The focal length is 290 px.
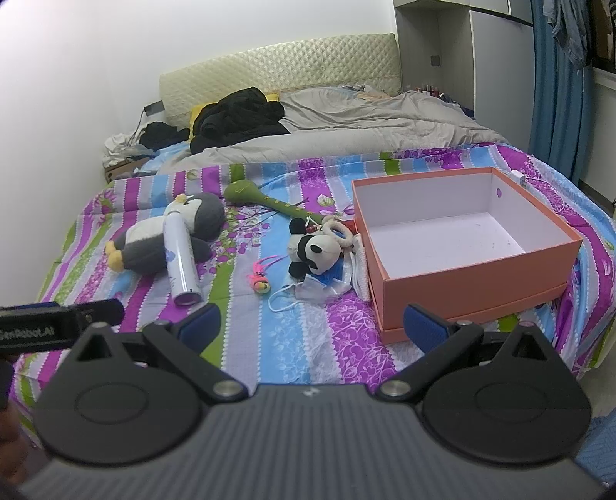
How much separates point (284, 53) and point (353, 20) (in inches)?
24.02

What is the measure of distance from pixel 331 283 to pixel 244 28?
2.099m

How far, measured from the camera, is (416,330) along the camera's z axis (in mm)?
122

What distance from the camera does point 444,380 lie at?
0.198 feet

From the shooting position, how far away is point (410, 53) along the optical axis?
5.987ft

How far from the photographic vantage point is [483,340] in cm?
8.5

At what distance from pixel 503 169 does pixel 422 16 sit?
5.929 feet

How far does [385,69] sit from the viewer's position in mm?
1861

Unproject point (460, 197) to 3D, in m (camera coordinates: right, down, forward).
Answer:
(0.335, -0.097, 0.578)

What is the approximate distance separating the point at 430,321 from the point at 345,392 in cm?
6.5

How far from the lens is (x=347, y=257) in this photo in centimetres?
48.7

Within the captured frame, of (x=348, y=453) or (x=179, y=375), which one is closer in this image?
(x=348, y=453)

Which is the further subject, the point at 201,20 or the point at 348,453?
the point at 201,20

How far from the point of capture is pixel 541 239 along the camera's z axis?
39.7 centimetres

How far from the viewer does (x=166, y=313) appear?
1.581 ft

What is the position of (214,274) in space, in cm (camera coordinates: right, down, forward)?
(-20.4, 7.3, 57.7)

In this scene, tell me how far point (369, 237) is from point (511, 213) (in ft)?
1.181

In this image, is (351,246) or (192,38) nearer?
(351,246)

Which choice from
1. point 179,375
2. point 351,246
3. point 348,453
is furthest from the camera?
point 351,246

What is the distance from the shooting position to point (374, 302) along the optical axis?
401mm

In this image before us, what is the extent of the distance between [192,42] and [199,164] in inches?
60.35

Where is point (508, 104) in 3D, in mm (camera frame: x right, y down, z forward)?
(1557, -1075, 1689)

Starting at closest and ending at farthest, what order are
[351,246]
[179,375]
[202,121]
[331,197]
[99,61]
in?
1. [179,375]
2. [351,246]
3. [331,197]
4. [202,121]
5. [99,61]
